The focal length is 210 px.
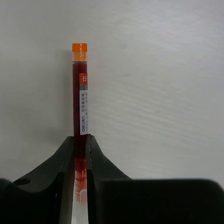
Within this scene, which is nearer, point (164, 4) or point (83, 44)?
point (83, 44)

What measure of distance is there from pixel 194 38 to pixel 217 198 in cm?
15.2

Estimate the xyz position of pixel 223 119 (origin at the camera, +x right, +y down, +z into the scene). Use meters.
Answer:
(0.089, 0.006, 0.181)

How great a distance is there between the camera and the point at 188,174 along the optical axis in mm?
189

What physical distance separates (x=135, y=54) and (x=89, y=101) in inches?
1.94

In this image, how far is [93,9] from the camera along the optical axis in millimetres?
152

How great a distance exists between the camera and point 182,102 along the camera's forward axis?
0.174m

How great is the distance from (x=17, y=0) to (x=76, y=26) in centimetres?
4.5

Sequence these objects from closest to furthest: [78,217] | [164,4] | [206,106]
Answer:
[78,217], [164,4], [206,106]

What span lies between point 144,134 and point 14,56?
11.8 centimetres

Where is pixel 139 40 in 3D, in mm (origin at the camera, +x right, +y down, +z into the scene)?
(20, -53, 160)

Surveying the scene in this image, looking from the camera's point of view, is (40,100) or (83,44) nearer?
(83,44)

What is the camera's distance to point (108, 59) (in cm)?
16.0

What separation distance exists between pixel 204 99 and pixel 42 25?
136mm

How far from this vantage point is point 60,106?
164 mm

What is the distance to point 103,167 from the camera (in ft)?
0.291

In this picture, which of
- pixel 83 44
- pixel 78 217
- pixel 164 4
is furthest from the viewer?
pixel 164 4

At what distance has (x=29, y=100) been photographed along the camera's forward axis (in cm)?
16.1

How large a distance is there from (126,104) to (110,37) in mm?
51

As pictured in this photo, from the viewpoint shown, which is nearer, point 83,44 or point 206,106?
point 83,44

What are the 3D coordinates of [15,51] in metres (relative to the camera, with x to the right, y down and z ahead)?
(-0.071, -0.045, 0.152)

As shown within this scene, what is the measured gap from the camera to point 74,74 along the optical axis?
0.133 meters

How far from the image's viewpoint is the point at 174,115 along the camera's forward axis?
17.6cm
